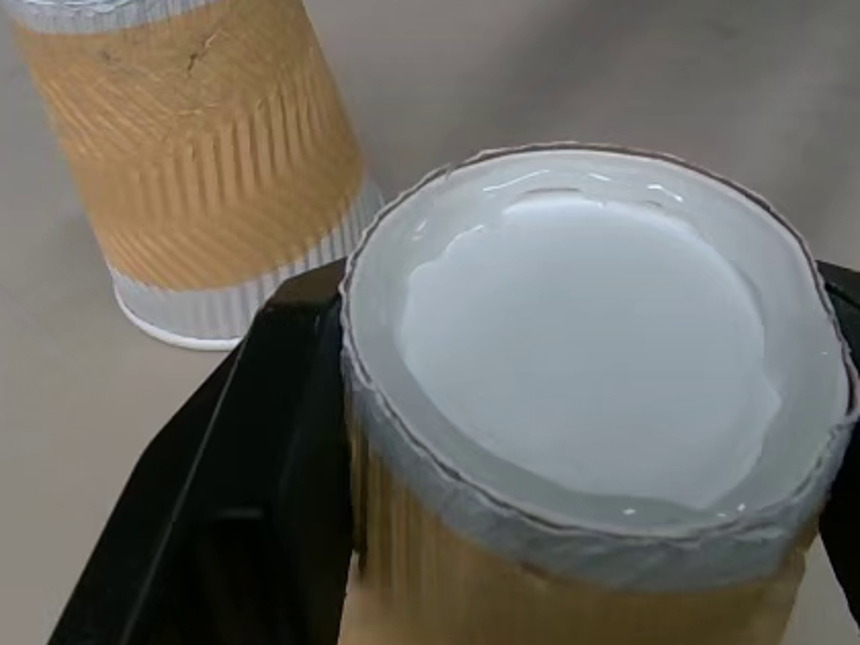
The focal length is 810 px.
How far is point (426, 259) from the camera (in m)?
0.08
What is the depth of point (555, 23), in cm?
27.6
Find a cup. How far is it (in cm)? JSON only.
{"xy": [187, 89], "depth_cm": 14.9}
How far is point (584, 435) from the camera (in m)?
0.07
